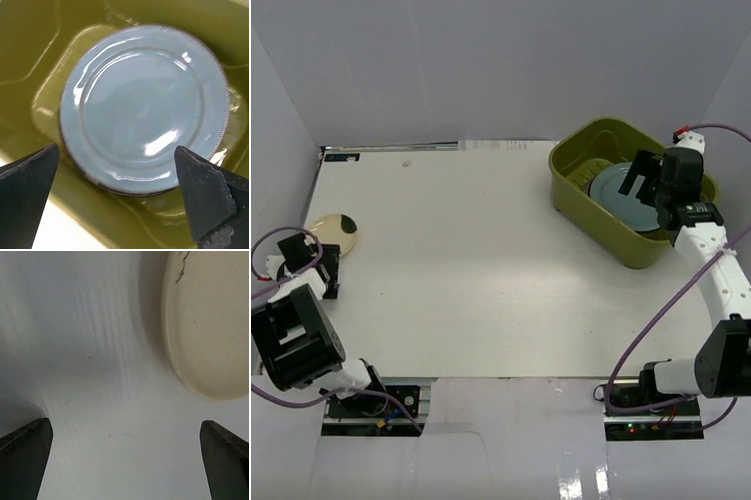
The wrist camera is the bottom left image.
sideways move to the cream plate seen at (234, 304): right: 2.8 inches
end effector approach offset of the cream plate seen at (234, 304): 3.3 inches
